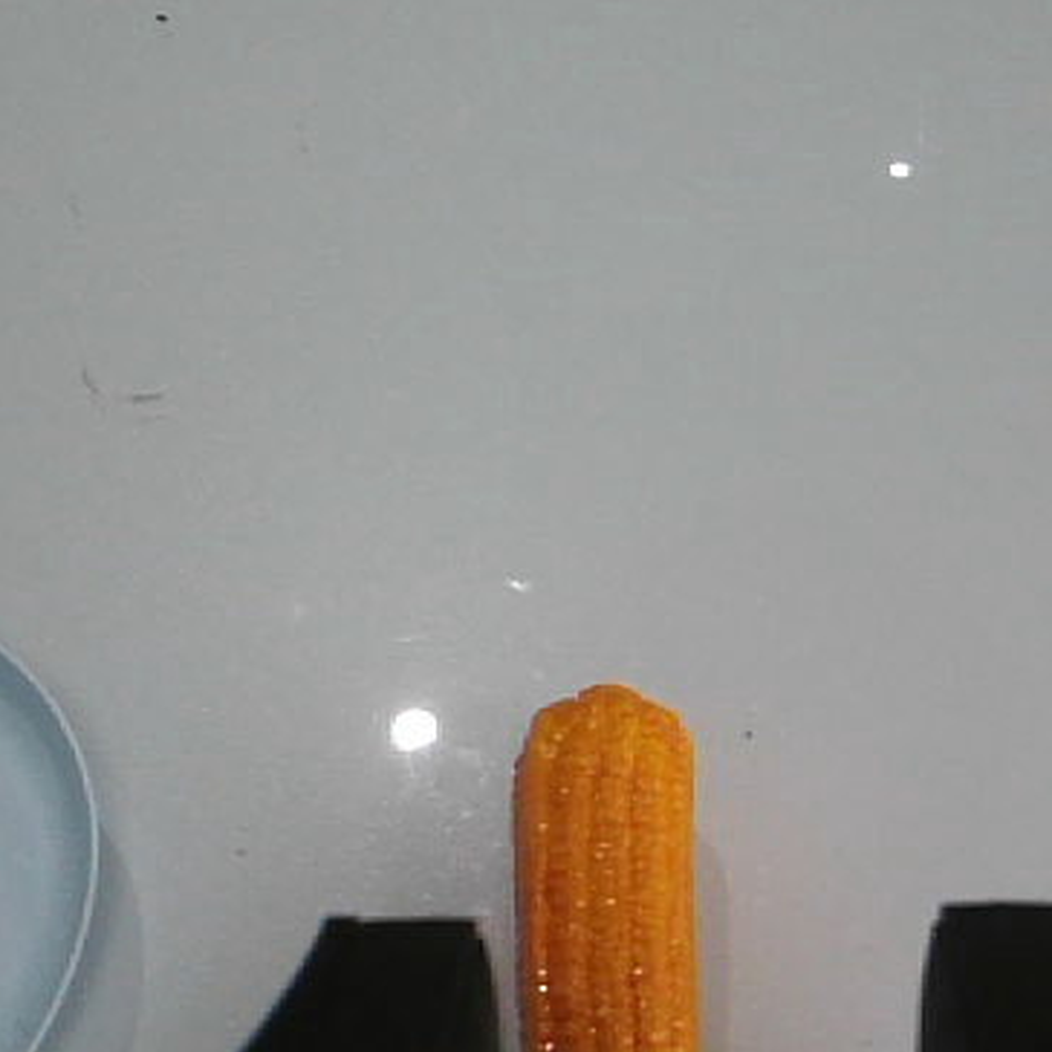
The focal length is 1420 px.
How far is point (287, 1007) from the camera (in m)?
0.10
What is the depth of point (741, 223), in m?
0.53
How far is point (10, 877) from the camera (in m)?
0.38
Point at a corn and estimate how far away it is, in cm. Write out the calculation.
Pixel: (608, 761)
Edges: (518, 981), (694, 978)
Size in pixels = √((694 − 518)² + (981 − 978)²) = 176 px
True size ≈ 4.0 cm
Depth = focal length × true size ÷ size in pixels = 1420 × 4.0 ÷ 176 = 32.3 cm
